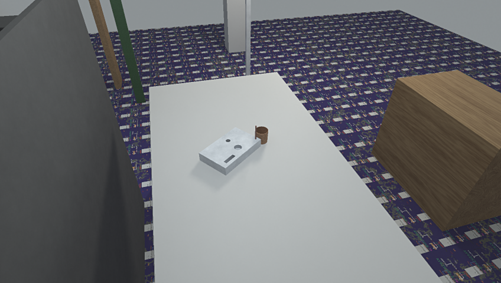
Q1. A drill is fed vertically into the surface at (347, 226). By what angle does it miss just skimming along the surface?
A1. ~90 degrees

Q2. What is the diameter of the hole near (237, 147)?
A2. ~31 mm

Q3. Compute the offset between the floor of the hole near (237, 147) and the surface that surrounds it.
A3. ~15 mm

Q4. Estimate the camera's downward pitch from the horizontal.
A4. ~39 degrees

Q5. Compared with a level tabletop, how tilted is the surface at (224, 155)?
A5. ~0 degrees

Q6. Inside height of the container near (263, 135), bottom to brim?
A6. ~52 mm

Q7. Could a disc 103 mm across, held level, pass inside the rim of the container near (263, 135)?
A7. No

